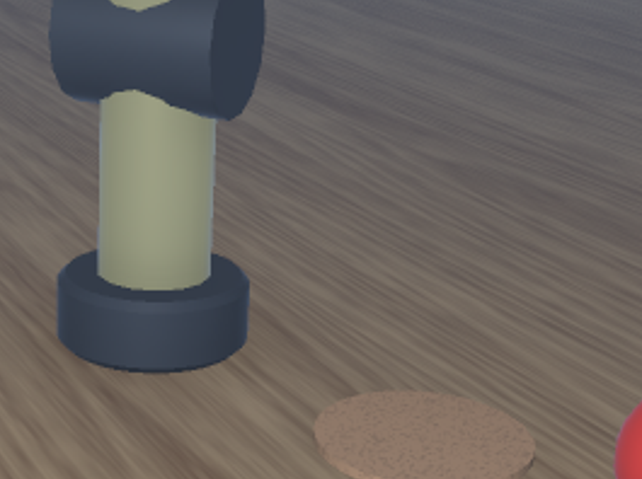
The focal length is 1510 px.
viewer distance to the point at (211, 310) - 685 millimeters
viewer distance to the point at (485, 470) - 604 millimeters
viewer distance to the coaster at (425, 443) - 624 millimeters
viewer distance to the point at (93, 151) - 1054 millimeters
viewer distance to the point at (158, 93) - 659 millimeters
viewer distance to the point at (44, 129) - 1105 millimeters
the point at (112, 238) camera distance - 689 millimeters
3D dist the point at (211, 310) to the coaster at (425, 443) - 123 millimeters
